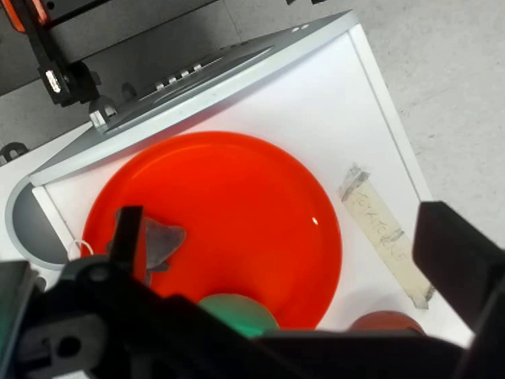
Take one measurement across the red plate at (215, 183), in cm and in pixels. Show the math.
True size ≈ 17.2 cm
Edge pixels: (104, 188), (341, 252)
Size in the image = √((341 - 104)² + (252 - 188)²) = 245 px
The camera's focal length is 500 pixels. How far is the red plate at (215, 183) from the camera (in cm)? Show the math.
Distance from the camera = focal length · true size / size in the image = 500 · 17.2 / 245 = 35.1 cm
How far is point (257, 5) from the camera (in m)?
1.091
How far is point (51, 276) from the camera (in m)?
0.772
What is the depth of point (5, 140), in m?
1.176
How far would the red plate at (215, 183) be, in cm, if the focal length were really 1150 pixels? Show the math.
Distance from the camera = focal length · true size / size in the image = 1150 · 17.2 / 245 = 80.7 cm
